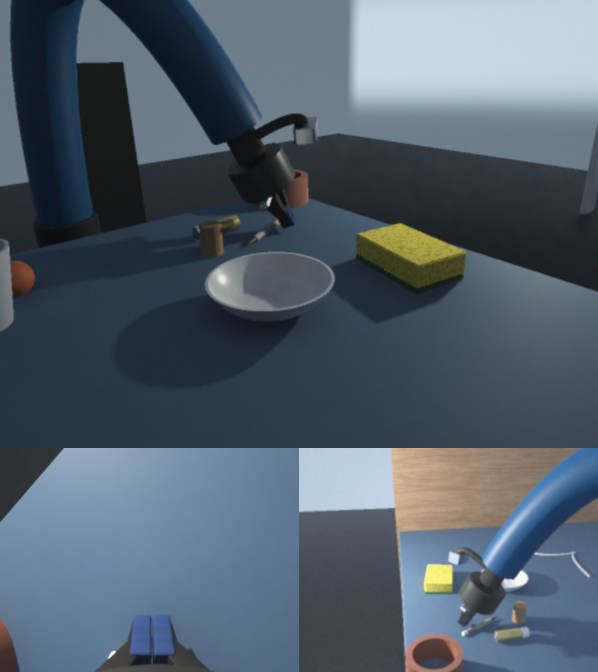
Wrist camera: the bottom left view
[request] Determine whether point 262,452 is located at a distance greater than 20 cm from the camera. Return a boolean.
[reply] False
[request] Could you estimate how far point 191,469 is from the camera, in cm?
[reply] 13.8 cm
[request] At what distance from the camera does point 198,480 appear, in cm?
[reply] 13.7 cm
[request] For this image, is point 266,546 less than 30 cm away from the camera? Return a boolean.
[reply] True
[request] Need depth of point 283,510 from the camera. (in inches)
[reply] 5.0 in
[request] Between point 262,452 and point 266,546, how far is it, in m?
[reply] 0.053 m
